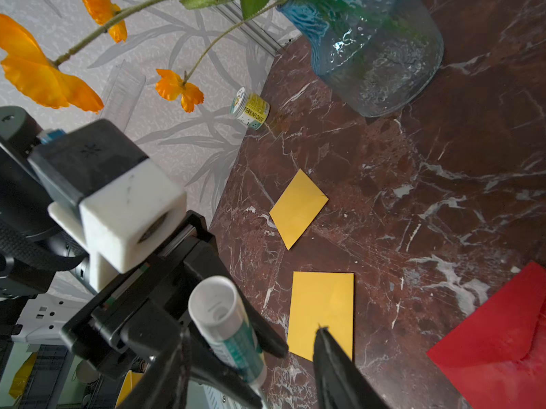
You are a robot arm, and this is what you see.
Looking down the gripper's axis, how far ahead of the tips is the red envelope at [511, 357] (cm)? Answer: Approximately 5 centimetres.
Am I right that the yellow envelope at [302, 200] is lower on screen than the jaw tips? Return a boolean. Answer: False.
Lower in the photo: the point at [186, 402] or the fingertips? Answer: The point at [186, 402] is lower in the photo.
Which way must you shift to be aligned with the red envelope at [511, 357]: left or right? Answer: The answer is right.
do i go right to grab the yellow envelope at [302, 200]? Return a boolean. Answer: True
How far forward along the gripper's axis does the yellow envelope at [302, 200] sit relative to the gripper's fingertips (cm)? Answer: 32 centimetres from the fingertips.
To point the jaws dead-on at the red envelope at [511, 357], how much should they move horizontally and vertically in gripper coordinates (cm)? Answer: Go 20 centimetres right and 8 centimetres down.
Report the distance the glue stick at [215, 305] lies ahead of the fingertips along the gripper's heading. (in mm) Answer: About 13 millimetres along the axis.
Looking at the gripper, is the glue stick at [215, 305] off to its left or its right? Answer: Left!
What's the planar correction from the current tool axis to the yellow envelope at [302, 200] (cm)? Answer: Shift 9 centimetres right and 9 centimetres down.
